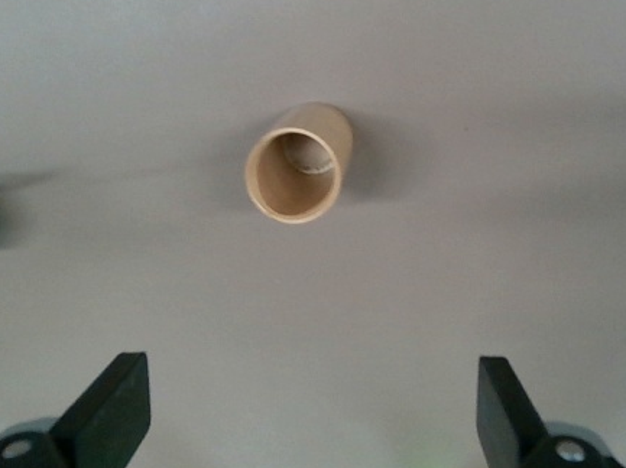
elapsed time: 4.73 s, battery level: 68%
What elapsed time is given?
The elapsed time is 4.73 s.
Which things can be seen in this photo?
A tan hollow cylinder like a cup, a plain pale grey surface and two black gripper fingers are in view.
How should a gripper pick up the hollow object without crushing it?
Close the fingers gently on opposite sides of its outer wall and stop squeezing once it is held firmly.
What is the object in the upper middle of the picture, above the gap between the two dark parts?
It is a tan, hollow cylinder that looks like a cup or a short tube.
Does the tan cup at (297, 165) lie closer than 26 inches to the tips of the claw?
Yes
